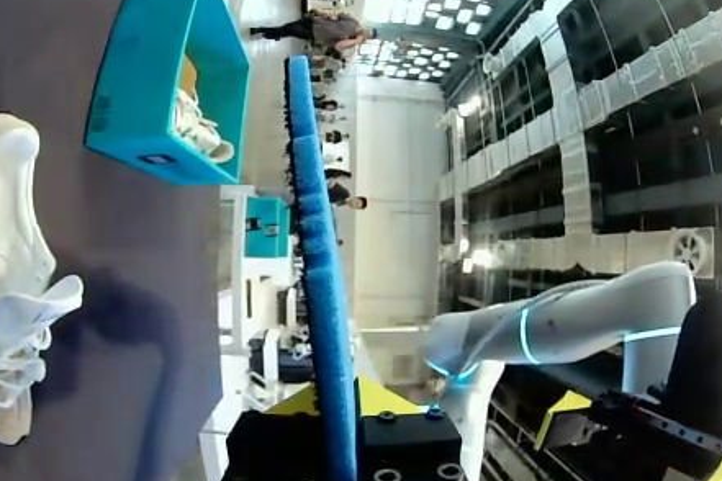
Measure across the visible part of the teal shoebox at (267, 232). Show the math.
Physical size ≈ 27.4 cm
Edge pixels: (267, 198), (267, 257)
Size in pixels = 257 - 198 = 59 px
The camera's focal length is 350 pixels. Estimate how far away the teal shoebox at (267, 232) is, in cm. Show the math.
Depth = focal length × physical size / size in pixels = 350 × 27.4 / 59 = 162.5 cm
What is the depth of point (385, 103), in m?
8.53
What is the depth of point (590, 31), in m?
4.54
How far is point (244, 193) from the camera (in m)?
1.51
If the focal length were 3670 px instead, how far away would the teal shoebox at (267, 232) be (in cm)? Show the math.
Depth = focal length × physical size / size in pixels = 3670 × 27.4 / 59 = 1704.4 cm
